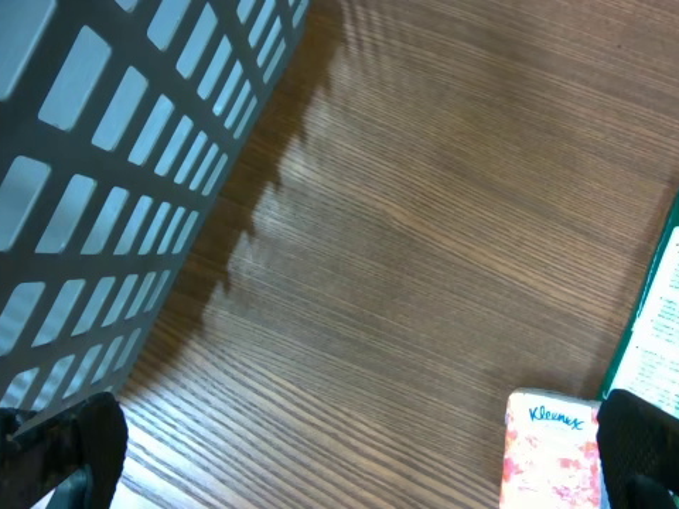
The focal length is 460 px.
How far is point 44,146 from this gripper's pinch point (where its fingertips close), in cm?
12.0

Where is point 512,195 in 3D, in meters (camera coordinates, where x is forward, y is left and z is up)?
(0.295, -0.114, 0.039)

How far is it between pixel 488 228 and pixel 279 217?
0.453 feet

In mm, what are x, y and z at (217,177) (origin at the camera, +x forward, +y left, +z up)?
(287, 75, 48)

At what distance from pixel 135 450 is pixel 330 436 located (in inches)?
5.15

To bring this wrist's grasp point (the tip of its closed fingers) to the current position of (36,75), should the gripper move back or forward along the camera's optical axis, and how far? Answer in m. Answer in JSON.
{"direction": "forward", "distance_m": 0.028}

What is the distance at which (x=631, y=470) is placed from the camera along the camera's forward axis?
7.5 cm

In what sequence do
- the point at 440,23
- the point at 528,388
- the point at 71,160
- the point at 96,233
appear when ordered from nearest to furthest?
the point at 71,160
the point at 96,233
the point at 528,388
the point at 440,23

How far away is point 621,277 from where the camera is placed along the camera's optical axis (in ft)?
0.932

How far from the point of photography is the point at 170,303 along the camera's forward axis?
0.314 metres

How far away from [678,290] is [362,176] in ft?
0.689

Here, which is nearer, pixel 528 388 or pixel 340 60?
pixel 528 388

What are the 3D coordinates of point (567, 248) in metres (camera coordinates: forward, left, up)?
(0.289, -0.148, 0.004)

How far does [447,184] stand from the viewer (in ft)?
0.982

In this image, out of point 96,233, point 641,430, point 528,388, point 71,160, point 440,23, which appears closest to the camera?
point 641,430

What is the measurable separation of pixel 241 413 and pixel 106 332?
0.341ft

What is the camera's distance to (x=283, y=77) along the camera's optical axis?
0.316 m

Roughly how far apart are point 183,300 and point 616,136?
0.306 metres

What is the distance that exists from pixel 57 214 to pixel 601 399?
307 millimetres

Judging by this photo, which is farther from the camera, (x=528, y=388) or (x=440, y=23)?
(x=440, y=23)

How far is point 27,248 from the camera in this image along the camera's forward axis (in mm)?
154

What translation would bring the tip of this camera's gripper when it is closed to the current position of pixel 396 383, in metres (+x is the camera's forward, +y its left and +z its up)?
(0.200, -0.033, -0.050)

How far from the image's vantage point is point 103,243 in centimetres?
19.8

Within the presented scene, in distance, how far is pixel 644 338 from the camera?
27.0cm

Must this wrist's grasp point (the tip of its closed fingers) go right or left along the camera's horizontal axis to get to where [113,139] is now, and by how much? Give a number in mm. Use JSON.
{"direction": "left", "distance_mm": 85}

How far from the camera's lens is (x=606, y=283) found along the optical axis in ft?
0.934

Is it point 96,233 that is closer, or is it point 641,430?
point 641,430
